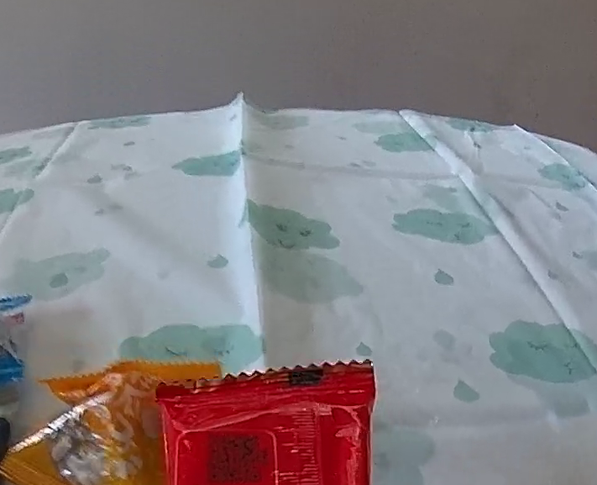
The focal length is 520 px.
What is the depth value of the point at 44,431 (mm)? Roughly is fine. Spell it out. One hundred sixty-one millimetres.
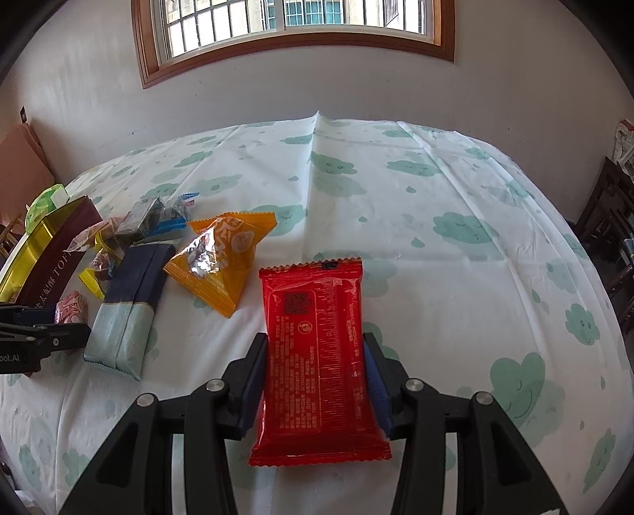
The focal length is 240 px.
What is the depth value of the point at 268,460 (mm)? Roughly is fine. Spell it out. Seventy-nine millimetres.
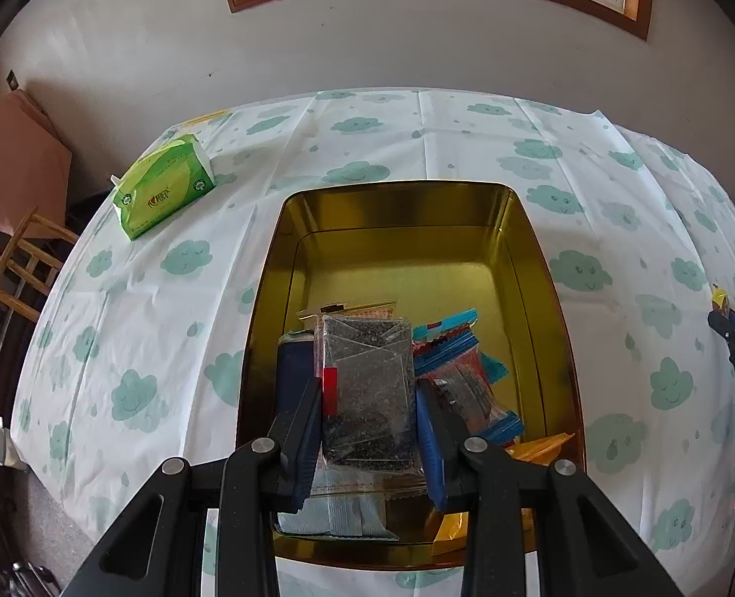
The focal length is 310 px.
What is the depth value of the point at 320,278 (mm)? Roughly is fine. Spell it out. Two hundred thirty-nine millimetres.
